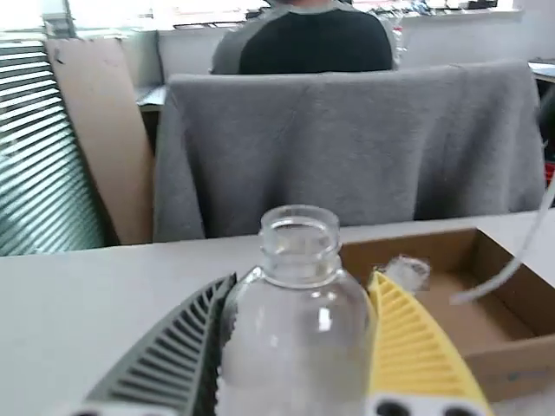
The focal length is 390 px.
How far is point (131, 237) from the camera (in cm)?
113.7
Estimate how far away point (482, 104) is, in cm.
48.3
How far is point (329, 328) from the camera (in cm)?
10.2
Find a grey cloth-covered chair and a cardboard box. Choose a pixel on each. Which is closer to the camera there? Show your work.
Grey cloth-covered chair: at (347, 147), depth ~ 47.4 cm
Cardboard box: at (460, 303), depth ~ 36.0 cm
Compare the depths: 36.0 < 47.4
Closer: cardboard box
